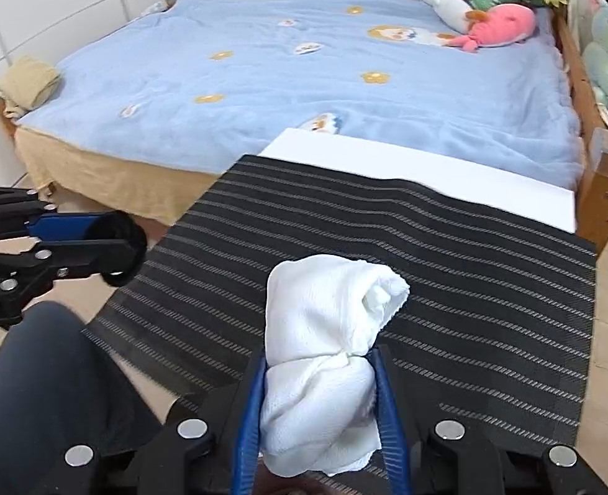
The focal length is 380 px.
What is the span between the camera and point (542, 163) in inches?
17.25

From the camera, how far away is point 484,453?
0.064 meters

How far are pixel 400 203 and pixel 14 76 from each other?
1.605 m

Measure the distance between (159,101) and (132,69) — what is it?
485 mm

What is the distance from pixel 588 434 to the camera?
0.556 metres

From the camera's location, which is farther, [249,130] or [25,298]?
[249,130]

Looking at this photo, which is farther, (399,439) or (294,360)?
(294,360)

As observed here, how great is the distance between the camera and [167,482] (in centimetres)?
5.9

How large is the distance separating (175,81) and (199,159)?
412mm

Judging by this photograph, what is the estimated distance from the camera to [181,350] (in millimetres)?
302

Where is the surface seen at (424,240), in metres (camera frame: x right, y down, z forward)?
(0.112, -0.007, 0.345)

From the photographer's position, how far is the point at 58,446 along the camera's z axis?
295 millimetres

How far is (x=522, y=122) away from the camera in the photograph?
576mm

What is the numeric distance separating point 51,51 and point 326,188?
215.0 centimetres

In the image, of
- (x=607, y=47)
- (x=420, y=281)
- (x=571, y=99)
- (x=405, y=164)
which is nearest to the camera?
(x=420, y=281)

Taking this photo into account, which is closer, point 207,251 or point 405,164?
point 207,251

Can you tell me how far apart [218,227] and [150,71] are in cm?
95.7

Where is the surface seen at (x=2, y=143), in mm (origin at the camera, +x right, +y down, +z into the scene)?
(-1603, -570, 1508)

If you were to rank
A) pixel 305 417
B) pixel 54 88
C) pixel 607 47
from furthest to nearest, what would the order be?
pixel 54 88, pixel 607 47, pixel 305 417

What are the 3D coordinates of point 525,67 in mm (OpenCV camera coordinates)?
(538, -450, 752)

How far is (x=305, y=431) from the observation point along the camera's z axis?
95mm

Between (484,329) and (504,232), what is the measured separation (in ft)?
0.379

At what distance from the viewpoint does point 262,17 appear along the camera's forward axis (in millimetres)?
1343
